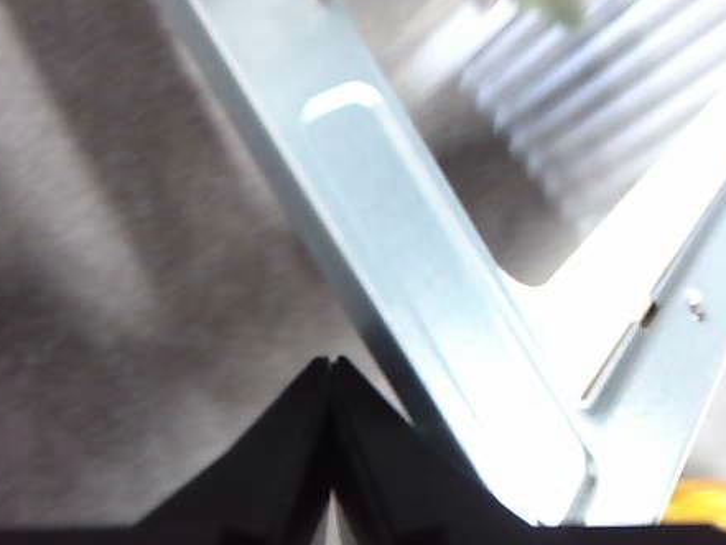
How far away from the viewer does the oven door seen at <450, 282> sit?
(1) 107mm
(2) 196mm
(3) 59mm
(4) 359mm
1
Estimate depth: point <218, 405>.
(1) 43mm
(2) 304mm
(3) 82mm
(4) 158mm
4
please estimate depth for point <221, 38>
(1) 34mm
(2) 56mm
(3) 150mm
(4) 91mm
4
Who's farther from the camera here, point <361, 152> or point <369, 2>?
(1) point <361, 152>
(2) point <369, 2>
2
How far do you reckon point <124, 433> is from the oven door seen at <450, 282>?
(1) 12mm
(2) 40mm
(3) 21mm
(4) 73mm
4
